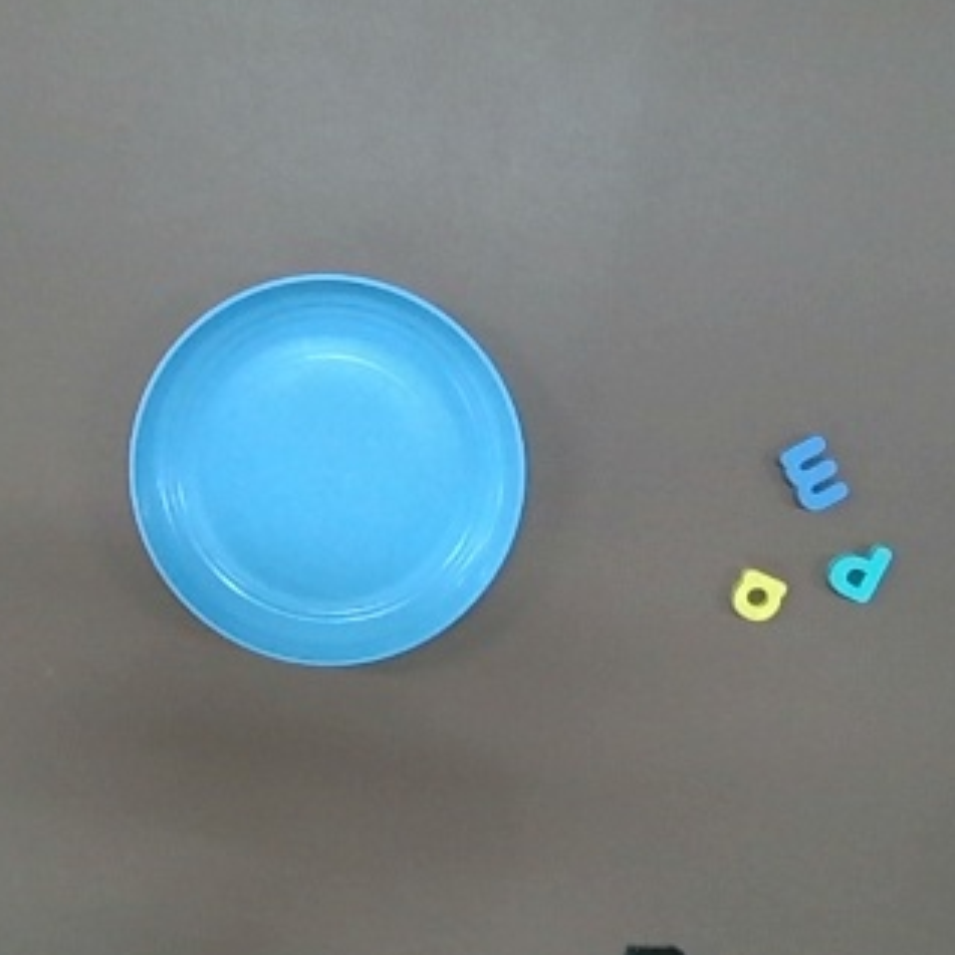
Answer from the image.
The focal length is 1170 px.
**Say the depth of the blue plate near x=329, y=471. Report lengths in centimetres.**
Around 60.0 centimetres.

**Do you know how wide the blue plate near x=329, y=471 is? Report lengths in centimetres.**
19.9 centimetres, roughly.

